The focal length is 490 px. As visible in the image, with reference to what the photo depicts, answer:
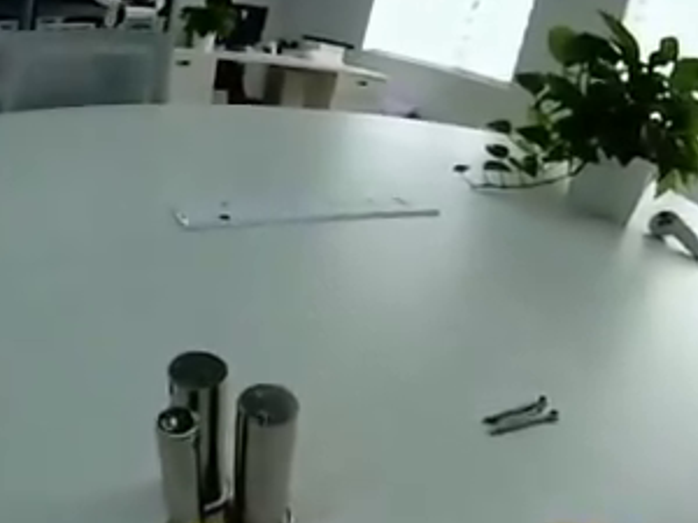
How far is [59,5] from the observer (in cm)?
370.8

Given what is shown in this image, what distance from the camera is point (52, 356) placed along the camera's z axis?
0.224m

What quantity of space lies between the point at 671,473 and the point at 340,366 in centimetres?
21.4

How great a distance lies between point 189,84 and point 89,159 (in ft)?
7.634

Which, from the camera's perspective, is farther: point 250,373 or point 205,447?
point 250,373

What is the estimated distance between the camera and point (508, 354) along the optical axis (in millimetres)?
318

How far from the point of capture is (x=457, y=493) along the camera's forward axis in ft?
0.656

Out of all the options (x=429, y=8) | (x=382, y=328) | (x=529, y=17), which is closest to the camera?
(x=382, y=328)

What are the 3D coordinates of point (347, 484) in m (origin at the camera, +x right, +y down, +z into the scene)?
(-0.001, 0.096, 0.196)

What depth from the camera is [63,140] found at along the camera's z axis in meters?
0.586

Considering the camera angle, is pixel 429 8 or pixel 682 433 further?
pixel 429 8

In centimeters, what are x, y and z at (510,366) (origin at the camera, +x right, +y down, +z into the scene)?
(10.6, 6.8, 30.5)

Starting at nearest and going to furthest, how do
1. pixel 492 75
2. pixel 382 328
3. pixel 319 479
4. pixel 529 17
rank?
pixel 319 479 < pixel 382 328 < pixel 529 17 < pixel 492 75

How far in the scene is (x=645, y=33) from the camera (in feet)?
6.892

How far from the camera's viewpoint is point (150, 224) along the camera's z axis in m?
0.392

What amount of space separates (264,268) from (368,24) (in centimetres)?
428.5

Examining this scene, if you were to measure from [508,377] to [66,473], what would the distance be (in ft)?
0.832

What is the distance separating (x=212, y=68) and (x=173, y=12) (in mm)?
2466

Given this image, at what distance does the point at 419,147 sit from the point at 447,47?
2.881 m

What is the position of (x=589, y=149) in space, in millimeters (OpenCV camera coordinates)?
(362, -179, 673)

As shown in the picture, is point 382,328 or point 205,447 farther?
point 382,328

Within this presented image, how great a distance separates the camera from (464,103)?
3.201 m

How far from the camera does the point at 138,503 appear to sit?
0.163m
